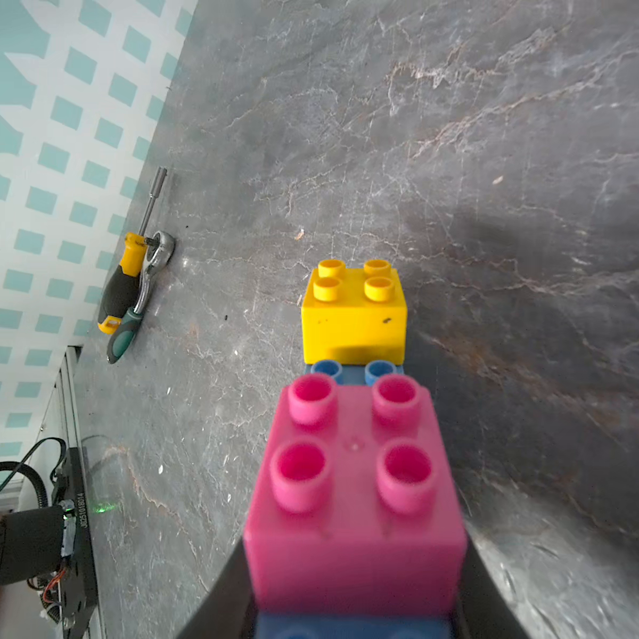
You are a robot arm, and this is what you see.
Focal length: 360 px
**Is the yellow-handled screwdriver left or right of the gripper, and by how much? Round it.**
25 centimetres to the left, more or less.

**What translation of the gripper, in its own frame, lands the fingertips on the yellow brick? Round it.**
0 centimetres to the right, 4 centimetres up and 4 centimetres forward to get there.

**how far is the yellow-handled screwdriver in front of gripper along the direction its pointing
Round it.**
Roughly 29 centimetres ahead of the tips.

